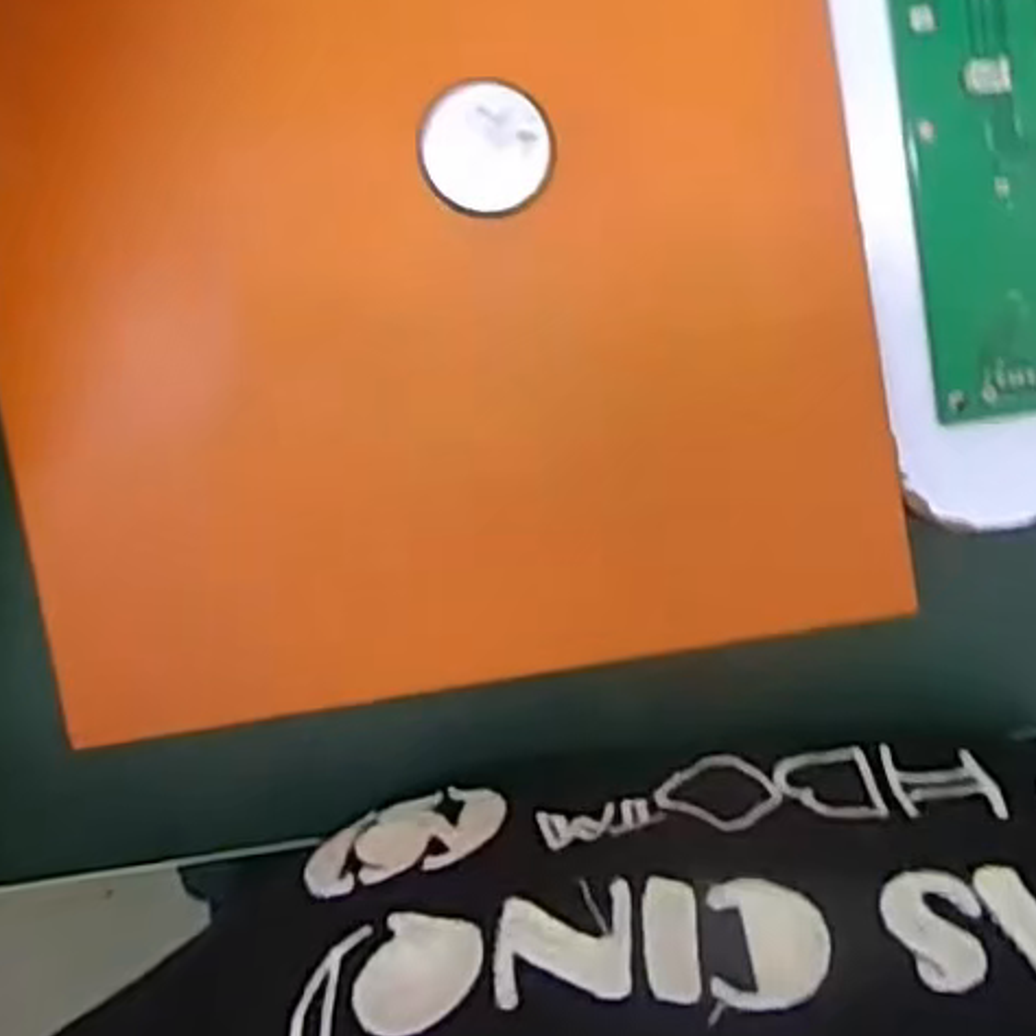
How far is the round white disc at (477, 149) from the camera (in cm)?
27.9
